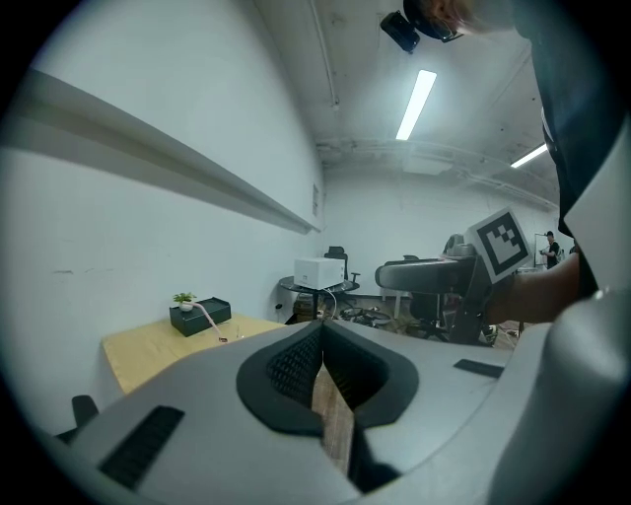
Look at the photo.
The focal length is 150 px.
What's the distance to the surface at (288, 184) from the camera position? Answer: 1.41 m, roughly.
Seen from the camera, which is farther off, the surface at (311, 208) or the surface at (363, 171)? Answer: Probably the surface at (363, 171).
Say the depth of the surface at (352, 137). Answer: Roughly 2.18 m.
What is the direct line distance between the surface at (311, 208) and the surface at (379, 172)? Answer: Best guess: 1.98 m.
Compute the depth of the surface at (332, 257) in camera coordinates. Answer: Maybe 2.85 m.
How far back from the lens is the surface at (379, 172)? Answer: I'd say 3.00 m.
how far is the surface at (332, 257) from the surface at (192, 214) in real life Answer: ~2.43 m
What distance is the surface at (192, 214) from the camera at? Answer: It's about 0.63 m away.
